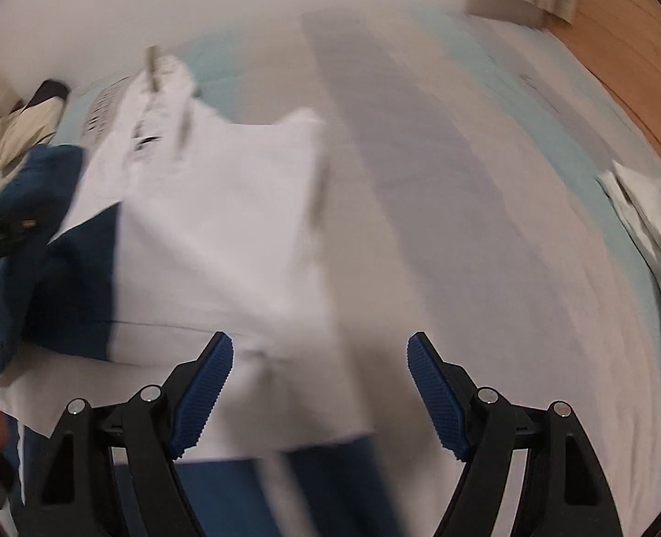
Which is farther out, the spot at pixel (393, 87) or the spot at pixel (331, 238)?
The spot at pixel (393, 87).
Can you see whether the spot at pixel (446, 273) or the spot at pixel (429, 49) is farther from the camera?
The spot at pixel (429, 49).
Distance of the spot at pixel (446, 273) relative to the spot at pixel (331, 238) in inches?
~4.8 inches.
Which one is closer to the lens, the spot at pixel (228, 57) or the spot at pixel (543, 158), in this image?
The spot at pixel (543, 158).
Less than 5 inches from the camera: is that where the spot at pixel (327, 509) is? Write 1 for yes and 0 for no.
0
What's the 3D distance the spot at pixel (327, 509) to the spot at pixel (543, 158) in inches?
~21.9 inches.
